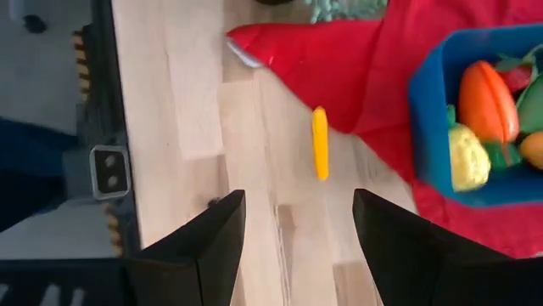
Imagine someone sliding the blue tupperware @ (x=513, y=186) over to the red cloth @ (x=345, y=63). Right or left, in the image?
left
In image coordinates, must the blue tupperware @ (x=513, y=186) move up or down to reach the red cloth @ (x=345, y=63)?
up
